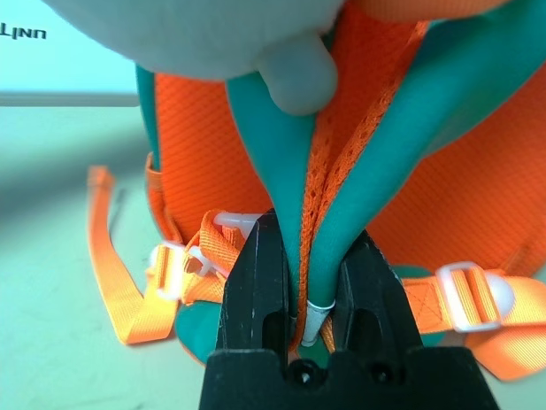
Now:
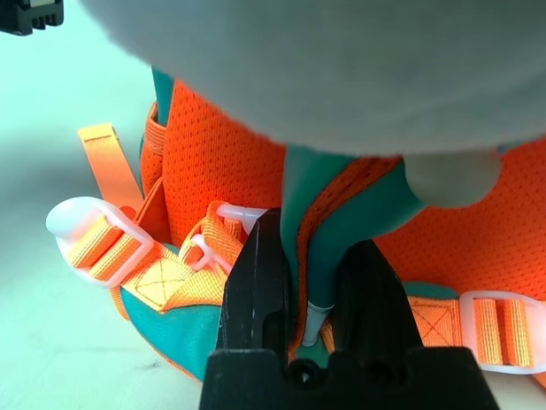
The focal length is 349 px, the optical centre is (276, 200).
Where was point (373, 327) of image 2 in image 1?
on the gripper
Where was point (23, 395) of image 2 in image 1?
out of view
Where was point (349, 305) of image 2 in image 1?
on the gripper
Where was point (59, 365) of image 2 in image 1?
out of view
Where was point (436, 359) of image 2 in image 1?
on the gripper
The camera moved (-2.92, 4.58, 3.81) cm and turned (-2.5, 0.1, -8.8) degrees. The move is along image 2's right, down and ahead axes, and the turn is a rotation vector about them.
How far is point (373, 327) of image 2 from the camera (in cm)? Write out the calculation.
Same point in image 1: it moves with the camera, so can't triangulate
Depth by eye ≈ 7.6 cm
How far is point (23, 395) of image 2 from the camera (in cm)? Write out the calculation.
Same point in image 1: out of view, so can't triangulate
Depth by eye ≈ 16.2 cm
